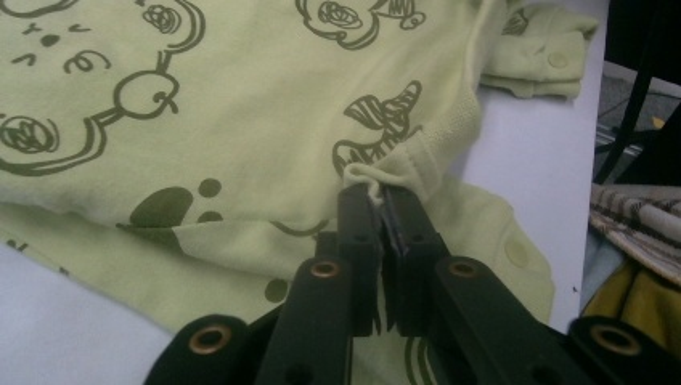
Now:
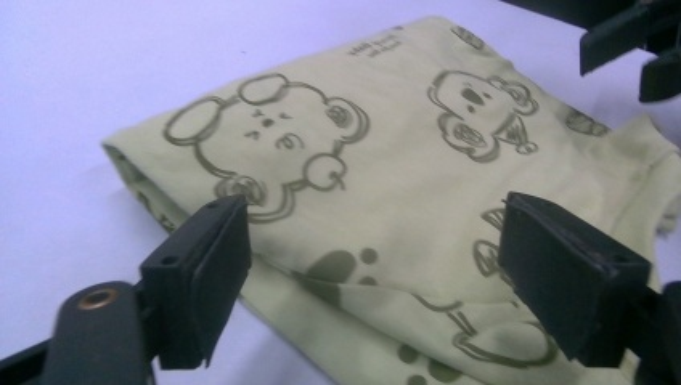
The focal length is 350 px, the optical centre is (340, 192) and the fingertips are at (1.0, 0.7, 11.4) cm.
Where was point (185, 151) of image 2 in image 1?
out of view
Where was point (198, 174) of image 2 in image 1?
out of view
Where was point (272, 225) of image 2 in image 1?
[68, 173]
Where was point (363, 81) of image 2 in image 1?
out of view
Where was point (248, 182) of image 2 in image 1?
[23, 123]
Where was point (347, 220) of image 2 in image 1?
[181, 149]
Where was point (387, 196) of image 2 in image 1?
[234, 111]
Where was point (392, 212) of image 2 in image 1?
[240, 130]
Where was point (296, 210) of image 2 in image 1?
[107, 149]
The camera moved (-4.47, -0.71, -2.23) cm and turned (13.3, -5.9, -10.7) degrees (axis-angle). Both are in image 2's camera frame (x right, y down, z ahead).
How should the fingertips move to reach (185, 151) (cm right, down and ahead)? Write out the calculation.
In image 1: out of view, so can't triangulate
Depth by eye ≈ 14.3 cm
Right of the camera = (x − centre x) × depth / focal length = (185 − 340) × 14.3 / 350 = -6.3 cm
Down from the camera = (y − centre y) × depth / focal length = (151 − 192) × 14.3 / 350 = -1.7 cm
Offset = (right, down, depth) − fingertips = (-6.3, -1.7, 14.3) − (1.0, 0.7, 11.4) = (-7.3, -2.4, 2.9) cm
Between the fingers? no
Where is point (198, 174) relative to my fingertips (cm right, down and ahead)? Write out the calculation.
In image 1: out of view, so can't triangulate
Depth by eye ≈ 13.9 cm
Right of the camera = (x − centre x) × depth / focal length = (198 − 340) × 13.9 / 350 = -5.6 cm
Down from the camera = (y − centre y) × depth / focal length = (174 − 192) × 13.9 / 350 = -0.7 cm
Offset = (right, down, depth) − fingertips = (-5.6, -0.7, 13.9) − (1.0, 0.7, 11.4) = (-6.6, -1.4, 2.5) cm
Between the fingers? no
